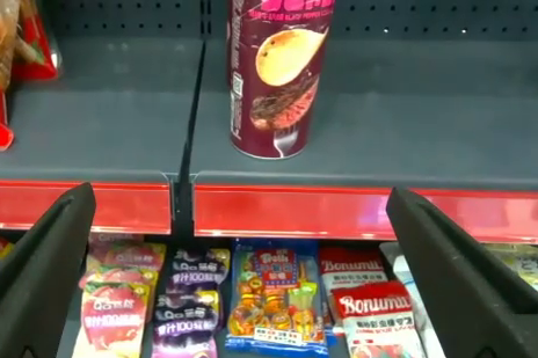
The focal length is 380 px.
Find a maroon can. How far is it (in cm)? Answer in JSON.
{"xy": [278, 27], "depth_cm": 23.4}
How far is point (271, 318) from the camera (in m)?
0.615
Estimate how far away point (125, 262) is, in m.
0.712
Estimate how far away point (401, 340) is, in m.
0.597
